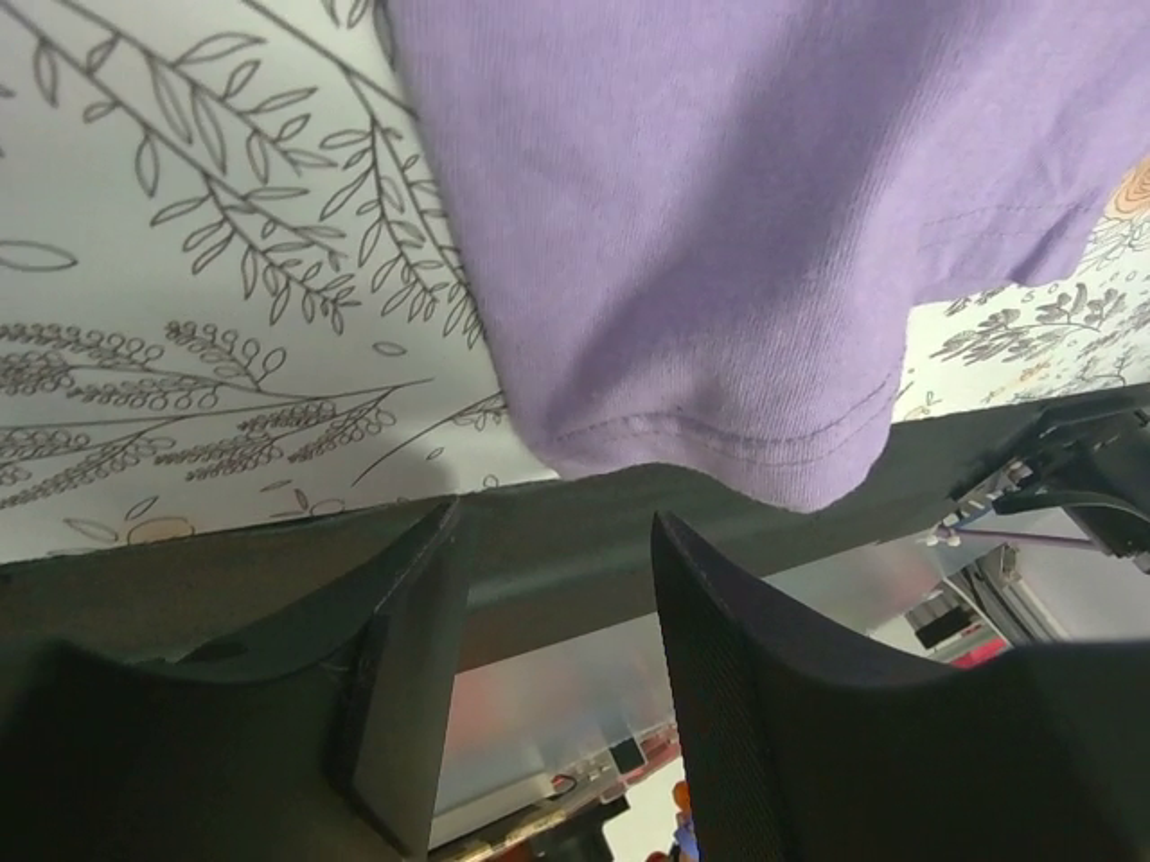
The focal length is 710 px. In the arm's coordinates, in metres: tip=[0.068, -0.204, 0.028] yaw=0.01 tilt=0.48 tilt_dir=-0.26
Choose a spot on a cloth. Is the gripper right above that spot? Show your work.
Cloth: pixel (732, 187)
Spot straight below the gripper: (521, 463)
Error right in the image ≈ 0.035 m
Error up in the image ≈ 0.067 m
Image right, in the arm's axes = (cos(yaw), sin(yaw)) = (cos(0.01), sin(0.01)) = (1.000, 0.010)
Image up, in the arm's axes = (-sin(yaw), cos(yaw)) = (-0.010, 1.000)
Move = error right * image right + error up * image up = 0.035 * (1.000, 0.010) + 0.067 * (-0.010, 1.000) = (0.034, 0.067) m
Goal = tip + move = (0.068, -0.204) + (0.034, 0.067) = (0.102, -0.137) m
Distance to move = sqrt(0.034^2 + 0.067^2) = 0.075 m
Lined up (within 0.02 m)? 0.075 >= 0.02, so no
